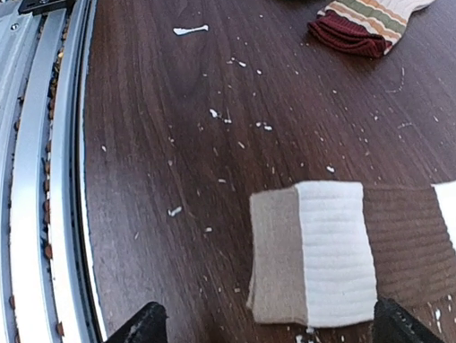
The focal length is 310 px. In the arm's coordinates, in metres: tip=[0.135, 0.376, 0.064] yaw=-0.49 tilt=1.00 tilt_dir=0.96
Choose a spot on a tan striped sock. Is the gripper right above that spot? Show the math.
Tan striped sock: pixel (337, 244)
Going straight down, the gripper lands at: (251, 326)
Gap right in the image ≈ 0.049 m
Gap up in the image ≈ 0.044 m
Image right, in the arm's axes = (cos(yaw), sin(yaw)) = (cos(-0.49), sin(-0.49)) = (0.882, -0.471)
Image up, in the arm's axes = (-sin(yaw), cos(yaw)) = (0.471, 0.882)
Move = gap right * image right + gap up * image up = 0.049 * (0.882, -0.471) + 0.044 * (0.471, 0.882) = (0.064, 0.016) m
Target = tip + move = (0.135, 0.376) + (0.064, 0.016) = (0.199, 0.392) m
Length of the move = sqrt(0.064^2 + 0.016^2) = 0.066 m
Lined up (within 0.02 m)? 0.066 >= 0.02, so no
